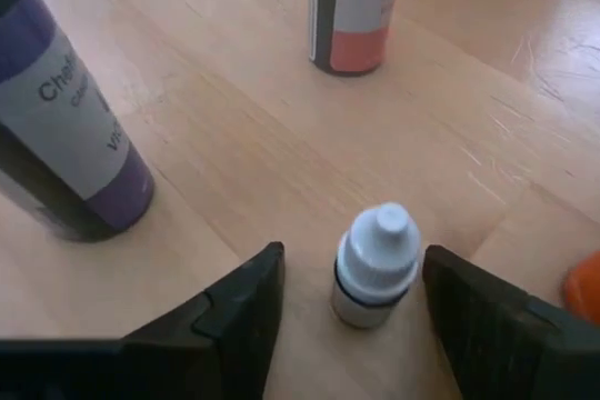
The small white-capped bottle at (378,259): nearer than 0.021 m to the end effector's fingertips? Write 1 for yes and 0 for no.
0
